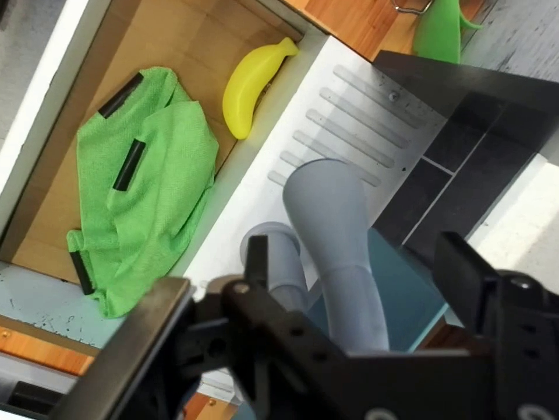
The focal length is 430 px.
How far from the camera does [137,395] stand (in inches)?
3.28

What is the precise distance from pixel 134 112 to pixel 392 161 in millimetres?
222

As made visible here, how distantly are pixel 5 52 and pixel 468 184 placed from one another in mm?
855

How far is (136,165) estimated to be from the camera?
380mm

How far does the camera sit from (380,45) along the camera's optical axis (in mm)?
308

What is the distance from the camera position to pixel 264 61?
1.216 ft

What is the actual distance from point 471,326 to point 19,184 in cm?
36.6

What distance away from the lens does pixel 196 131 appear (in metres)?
0.355

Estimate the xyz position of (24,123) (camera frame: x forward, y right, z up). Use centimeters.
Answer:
(30.4, -18.0, 6.1)

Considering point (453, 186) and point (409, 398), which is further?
point (453, 186)

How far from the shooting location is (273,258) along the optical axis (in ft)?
0.989

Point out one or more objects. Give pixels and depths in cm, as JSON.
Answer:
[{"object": "green towel", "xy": [156, 175], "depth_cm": 37.7}, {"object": "yellow banana", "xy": [250, 87], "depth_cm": 37.8}]

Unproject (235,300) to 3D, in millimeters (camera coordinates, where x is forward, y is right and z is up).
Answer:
(115, -12, -24)

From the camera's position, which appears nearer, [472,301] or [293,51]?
[472,301]

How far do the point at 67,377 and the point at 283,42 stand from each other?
34.0cm

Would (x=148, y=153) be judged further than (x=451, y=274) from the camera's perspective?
Yes

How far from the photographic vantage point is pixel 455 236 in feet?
0.516

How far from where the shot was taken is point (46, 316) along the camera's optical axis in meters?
0.381
